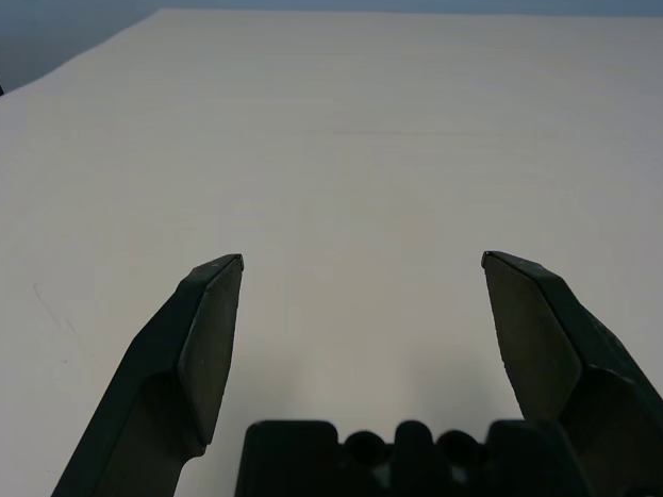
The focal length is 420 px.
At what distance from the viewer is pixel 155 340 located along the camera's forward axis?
0.275 ft

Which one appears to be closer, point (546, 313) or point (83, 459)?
point (83, 459)

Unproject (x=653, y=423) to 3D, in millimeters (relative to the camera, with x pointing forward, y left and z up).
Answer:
(67, -52, -28)

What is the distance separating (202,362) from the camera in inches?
3.55

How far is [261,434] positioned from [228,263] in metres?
0.061

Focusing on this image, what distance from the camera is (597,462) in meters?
0.078

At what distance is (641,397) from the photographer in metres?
0.070

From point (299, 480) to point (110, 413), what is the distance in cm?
3.5

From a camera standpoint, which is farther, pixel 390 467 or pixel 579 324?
pixel 579 324

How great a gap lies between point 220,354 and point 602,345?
0.083 meters

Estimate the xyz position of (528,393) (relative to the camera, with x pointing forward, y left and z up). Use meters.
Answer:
(0.097, -0.046, -0.034)

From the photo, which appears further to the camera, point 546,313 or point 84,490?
point 546,313

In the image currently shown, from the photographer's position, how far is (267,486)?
0.056 m

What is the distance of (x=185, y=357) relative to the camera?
0.081m

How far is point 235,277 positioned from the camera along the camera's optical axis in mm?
117

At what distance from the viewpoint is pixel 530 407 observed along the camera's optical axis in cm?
9.5

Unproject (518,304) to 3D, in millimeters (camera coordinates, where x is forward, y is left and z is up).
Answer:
(104, -47, -14)

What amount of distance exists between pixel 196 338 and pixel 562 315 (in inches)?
3.03

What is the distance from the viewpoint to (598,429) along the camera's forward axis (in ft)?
0.259

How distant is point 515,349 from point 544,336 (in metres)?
0.015
